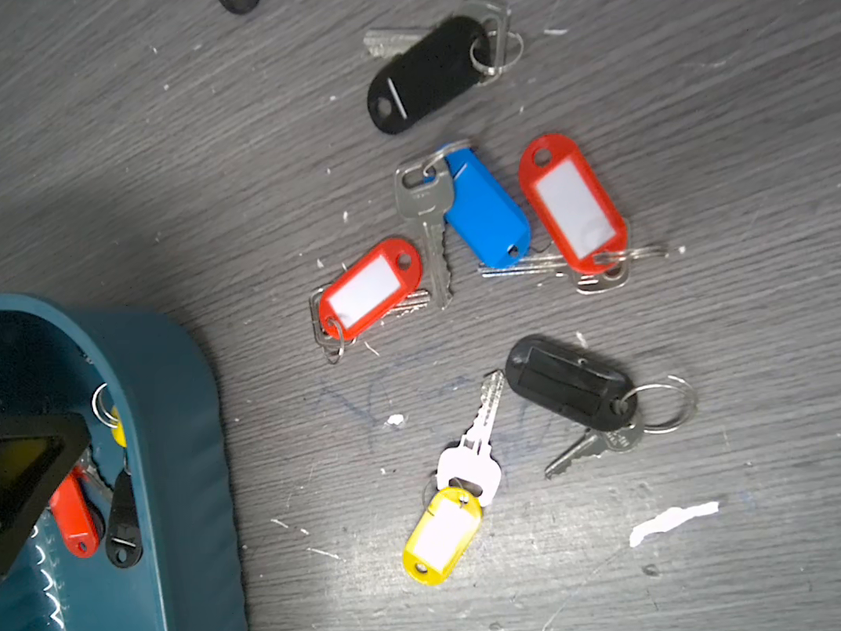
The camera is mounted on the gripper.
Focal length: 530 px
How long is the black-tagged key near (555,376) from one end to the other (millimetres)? 49 millimetres
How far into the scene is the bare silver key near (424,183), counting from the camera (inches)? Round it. 8 inches
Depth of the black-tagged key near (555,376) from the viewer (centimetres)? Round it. 20 centimetres
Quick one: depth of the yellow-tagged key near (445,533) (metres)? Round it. 0.22 metres
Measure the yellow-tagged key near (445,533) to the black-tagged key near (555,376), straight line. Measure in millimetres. 78 millimetres
